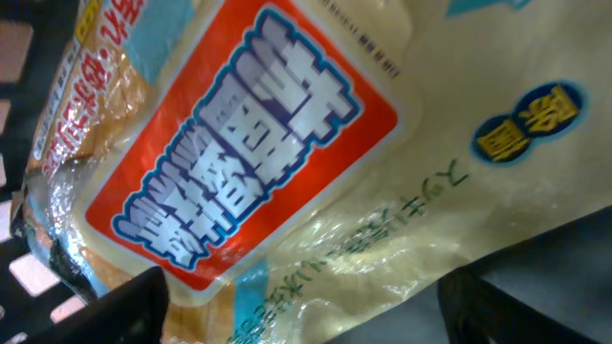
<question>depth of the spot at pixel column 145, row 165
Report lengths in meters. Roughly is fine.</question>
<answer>0.08</answer>
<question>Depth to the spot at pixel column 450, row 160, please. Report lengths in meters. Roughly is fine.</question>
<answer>0.07</answer>
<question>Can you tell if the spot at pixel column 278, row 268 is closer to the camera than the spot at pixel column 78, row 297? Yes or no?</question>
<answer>Yes</answer>
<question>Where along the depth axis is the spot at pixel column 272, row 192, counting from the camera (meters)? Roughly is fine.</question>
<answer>0.07</answer>
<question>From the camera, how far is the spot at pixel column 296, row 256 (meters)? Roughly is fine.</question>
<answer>0.08</answer>
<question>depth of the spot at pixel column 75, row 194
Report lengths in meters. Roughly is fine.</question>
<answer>0.09</answer>
